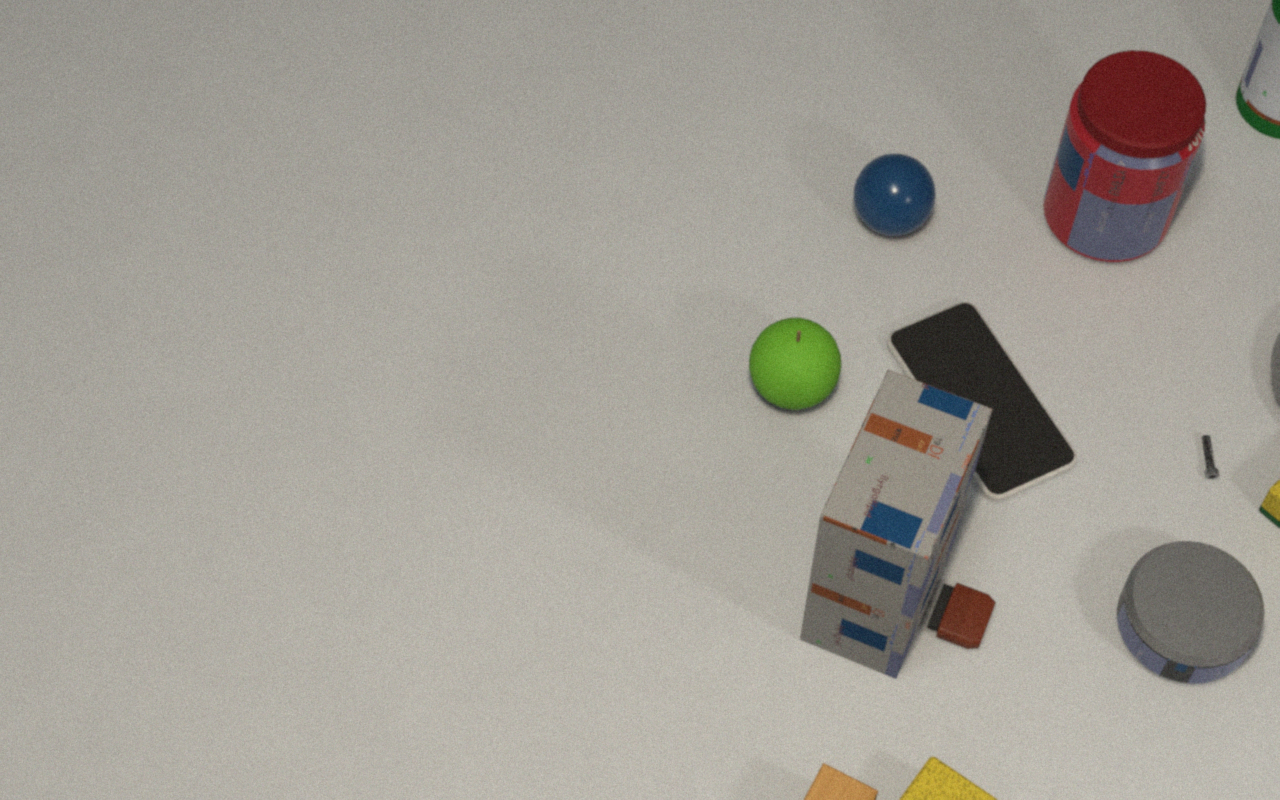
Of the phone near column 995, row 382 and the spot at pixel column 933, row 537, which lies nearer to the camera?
The spot at pixel column 933, row 537
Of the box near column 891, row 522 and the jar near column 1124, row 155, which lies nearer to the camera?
The box
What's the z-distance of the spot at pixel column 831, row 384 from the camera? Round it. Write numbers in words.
One hundred thirty-seven centimetres
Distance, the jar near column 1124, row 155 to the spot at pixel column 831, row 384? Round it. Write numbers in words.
Twenty-four centimetres
